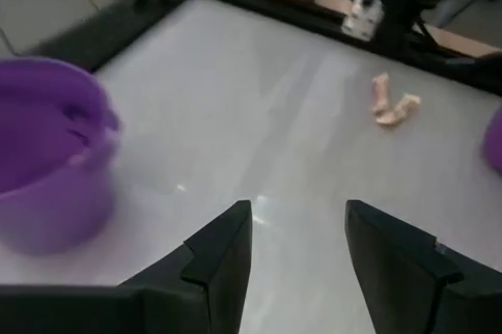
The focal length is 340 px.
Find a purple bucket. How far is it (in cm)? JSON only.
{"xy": [27, 131], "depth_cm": 32.4}
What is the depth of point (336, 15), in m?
0.62
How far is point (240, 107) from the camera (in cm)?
45.2
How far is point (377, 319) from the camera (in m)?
0.09
